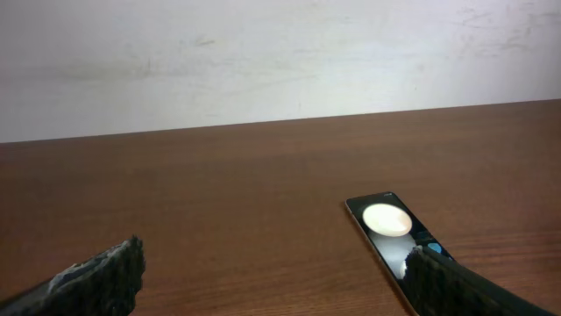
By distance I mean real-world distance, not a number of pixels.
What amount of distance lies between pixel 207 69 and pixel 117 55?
16.5 centimetres

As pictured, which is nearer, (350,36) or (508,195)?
(508,195)

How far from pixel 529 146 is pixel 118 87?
0.774m

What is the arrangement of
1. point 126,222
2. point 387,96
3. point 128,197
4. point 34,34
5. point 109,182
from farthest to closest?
point 387,96 → point 34,34 → point 109,182 → point 128,197 → point 126,222

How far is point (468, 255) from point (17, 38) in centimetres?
76.3

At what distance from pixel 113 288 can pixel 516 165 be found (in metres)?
0.560

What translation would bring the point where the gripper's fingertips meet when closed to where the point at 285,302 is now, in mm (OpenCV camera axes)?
(5, 98, 165)

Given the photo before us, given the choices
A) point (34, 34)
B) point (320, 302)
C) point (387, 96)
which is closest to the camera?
point (320, 302)

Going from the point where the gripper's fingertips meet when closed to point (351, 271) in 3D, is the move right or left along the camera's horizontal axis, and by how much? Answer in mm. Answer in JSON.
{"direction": "right", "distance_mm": 72}

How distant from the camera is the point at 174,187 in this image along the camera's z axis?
1.403ft

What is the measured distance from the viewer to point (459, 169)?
439mm

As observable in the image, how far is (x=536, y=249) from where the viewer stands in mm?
302

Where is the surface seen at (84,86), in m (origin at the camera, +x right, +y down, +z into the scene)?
(-0.383, -0.141, 0.551)

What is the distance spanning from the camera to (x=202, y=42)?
1.767 ft

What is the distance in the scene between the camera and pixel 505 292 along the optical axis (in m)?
0.064

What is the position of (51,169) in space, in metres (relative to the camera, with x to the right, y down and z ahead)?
(-0.395, 0.019, 0.485)

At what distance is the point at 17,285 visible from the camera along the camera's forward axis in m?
0.289

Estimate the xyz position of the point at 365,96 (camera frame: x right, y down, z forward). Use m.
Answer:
(0.188, -0.137, 0.635)

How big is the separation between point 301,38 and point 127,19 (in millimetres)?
321

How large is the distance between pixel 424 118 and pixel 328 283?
0.484m

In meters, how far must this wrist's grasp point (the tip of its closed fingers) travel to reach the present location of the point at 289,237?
0.242

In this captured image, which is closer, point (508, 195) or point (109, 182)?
point (508, 195)

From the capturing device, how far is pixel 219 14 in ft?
1.703

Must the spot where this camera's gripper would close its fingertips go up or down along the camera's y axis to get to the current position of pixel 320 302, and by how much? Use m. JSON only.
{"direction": "down", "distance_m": 0.098}

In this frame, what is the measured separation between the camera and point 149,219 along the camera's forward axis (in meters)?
0.369

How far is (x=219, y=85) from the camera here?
0.583 m

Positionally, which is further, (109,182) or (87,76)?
(87,76)
